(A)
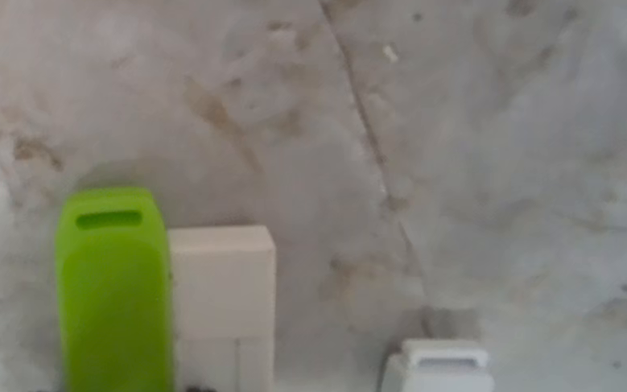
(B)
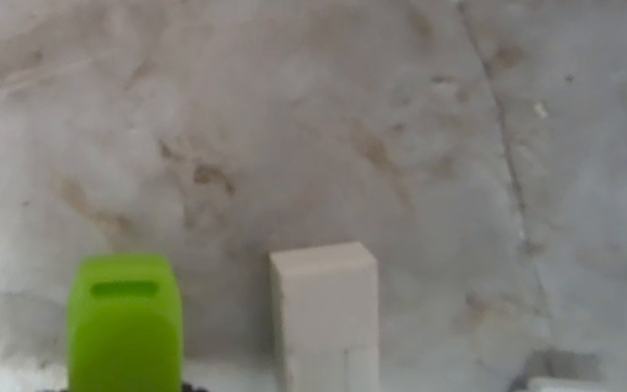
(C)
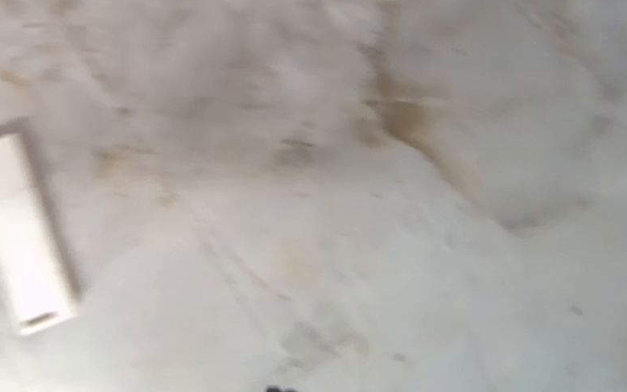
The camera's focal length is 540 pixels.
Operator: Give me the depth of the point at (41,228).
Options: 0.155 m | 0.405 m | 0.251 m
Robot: 0.155 m
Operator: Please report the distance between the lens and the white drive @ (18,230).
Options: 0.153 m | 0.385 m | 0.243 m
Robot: 0.153 m
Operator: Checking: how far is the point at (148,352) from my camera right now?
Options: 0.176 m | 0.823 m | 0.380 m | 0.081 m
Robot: 0.176 m
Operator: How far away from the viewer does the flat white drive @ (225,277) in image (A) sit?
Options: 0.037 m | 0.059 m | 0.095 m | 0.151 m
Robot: 0.095 m
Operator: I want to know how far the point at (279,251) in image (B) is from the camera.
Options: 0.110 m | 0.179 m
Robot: 0.110 m
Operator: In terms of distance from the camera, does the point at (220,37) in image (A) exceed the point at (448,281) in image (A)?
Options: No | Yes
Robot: No
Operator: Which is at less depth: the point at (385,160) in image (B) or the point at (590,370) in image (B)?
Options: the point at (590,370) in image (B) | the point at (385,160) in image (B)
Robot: the point at (385,160) in image (B)
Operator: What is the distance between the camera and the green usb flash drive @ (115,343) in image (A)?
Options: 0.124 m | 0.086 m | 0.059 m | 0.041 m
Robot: 0.086 m
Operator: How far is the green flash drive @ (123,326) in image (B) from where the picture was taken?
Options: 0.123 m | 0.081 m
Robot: 0.081 m
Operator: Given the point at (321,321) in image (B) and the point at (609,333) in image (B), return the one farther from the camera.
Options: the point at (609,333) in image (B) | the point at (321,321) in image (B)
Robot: the point at (609,333) in image (B)
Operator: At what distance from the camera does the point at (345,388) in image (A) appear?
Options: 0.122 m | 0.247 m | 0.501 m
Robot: 0.122 m
